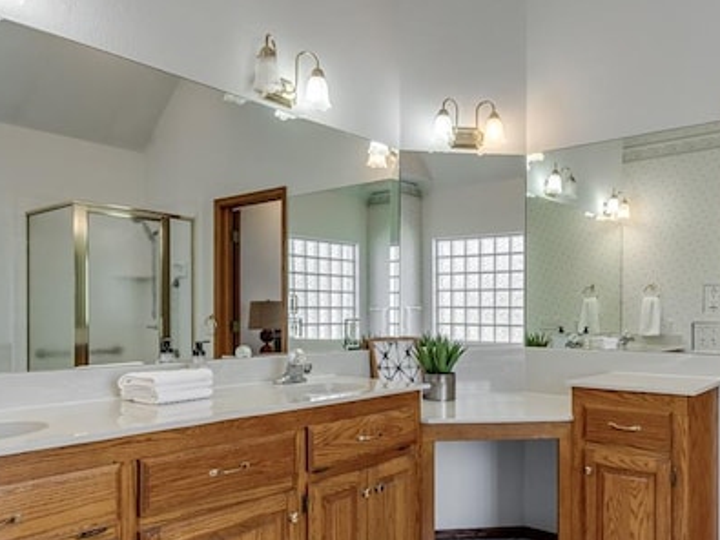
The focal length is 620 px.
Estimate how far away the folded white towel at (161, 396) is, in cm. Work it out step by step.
Opposite edges: (120, 398), (212, 395)
Actual size ≈ 28.8 cm
Size in the image = √((212 - 120)² + (398 - 395)²) = 92 px
Depth = focal length × actual size / size in the image = 620 × 28.8 / 92 = 194.1 cm
